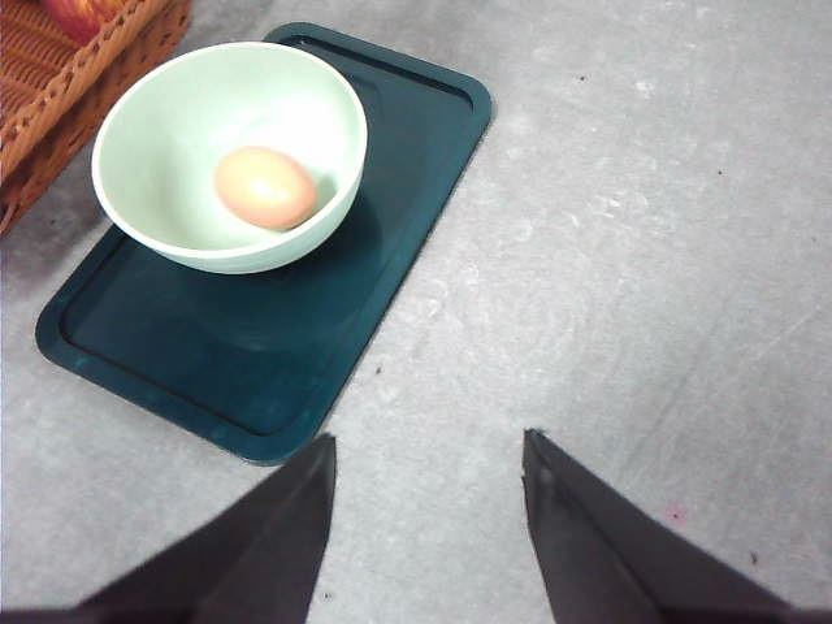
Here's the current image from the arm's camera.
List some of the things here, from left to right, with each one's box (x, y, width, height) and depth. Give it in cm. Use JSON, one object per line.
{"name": "brown wicker basket", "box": [0, 0, 190, 235], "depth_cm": 30.7}
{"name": "dark green tray", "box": [36, 23, 455, 440], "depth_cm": 30.5}
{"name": "light green bowl", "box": [92, 42, 275, 231], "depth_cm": 31.1}
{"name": "brown egg", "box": [214, 147, 102, 82], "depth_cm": 30.6}

